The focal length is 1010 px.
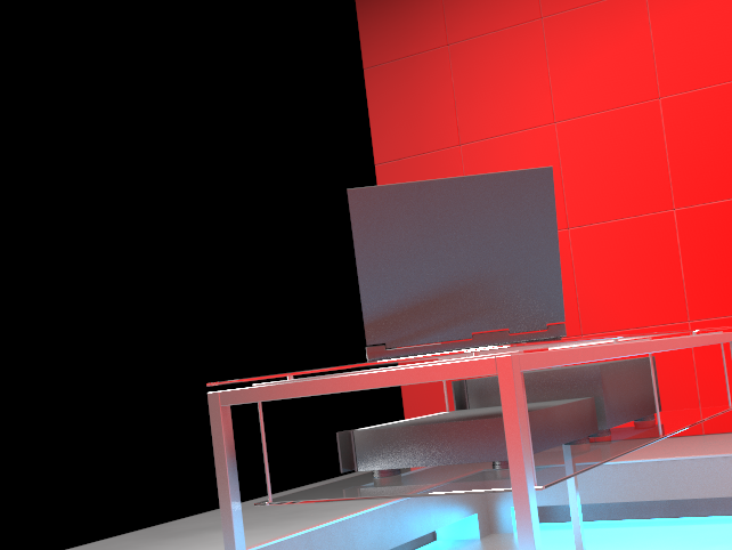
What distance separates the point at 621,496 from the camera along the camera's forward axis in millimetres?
3667

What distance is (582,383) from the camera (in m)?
2.17

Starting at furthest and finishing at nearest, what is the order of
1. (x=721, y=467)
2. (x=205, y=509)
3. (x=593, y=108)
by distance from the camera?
(x=593, y=108), (x=205, y=509), (x=721, y=467)

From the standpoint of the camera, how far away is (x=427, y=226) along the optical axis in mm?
1660

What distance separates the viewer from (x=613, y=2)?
15.0 ft

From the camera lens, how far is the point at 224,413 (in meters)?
1.67

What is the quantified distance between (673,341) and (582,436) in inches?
12.2

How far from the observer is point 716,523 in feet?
11.6

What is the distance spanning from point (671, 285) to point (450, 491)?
10.2 feet

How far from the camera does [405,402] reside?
5.09m

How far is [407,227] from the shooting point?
5.45 feet

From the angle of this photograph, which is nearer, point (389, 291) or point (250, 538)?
point (389, 291)

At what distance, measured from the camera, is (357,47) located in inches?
207

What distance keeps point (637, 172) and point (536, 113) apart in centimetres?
58

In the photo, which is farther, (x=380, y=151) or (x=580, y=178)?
(x=380, y=151)

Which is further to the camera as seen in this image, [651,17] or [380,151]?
[380,151]

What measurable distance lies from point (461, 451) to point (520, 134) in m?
3.22

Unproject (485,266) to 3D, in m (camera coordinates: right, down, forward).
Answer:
(0.20, -0.01, 1.67)

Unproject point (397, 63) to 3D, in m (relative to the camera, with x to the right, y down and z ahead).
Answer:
(0.16, -1.07, 5.17)

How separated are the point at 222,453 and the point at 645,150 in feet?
10.8

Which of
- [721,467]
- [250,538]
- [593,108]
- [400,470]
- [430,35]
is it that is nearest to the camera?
[400,470]

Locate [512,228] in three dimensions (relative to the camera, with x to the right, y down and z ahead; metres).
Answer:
(0.24, -0.08, 1.66)

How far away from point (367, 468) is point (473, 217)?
0.54 m
